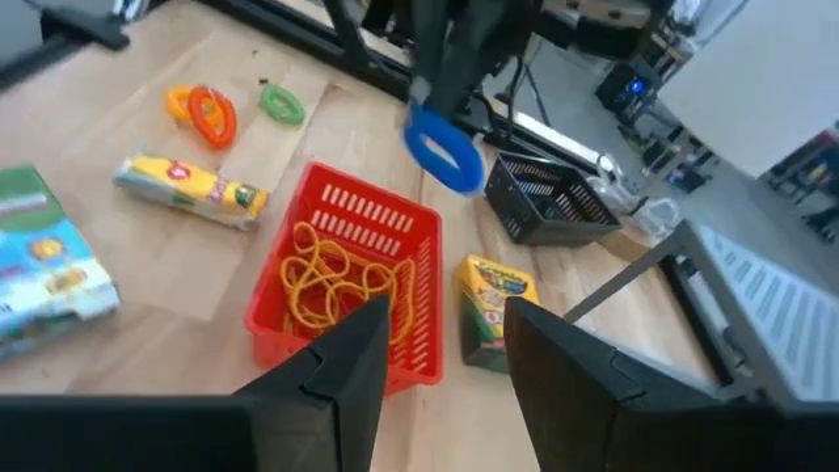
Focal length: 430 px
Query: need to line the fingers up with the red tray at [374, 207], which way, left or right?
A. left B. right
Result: A
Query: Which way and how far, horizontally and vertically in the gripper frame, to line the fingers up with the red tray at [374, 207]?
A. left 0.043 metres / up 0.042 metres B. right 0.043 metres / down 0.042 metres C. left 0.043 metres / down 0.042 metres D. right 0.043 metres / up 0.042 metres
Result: C
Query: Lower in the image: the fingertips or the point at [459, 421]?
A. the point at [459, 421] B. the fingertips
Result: A
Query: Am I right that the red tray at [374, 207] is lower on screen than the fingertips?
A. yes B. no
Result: B
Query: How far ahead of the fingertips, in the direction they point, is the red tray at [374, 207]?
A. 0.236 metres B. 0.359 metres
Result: A
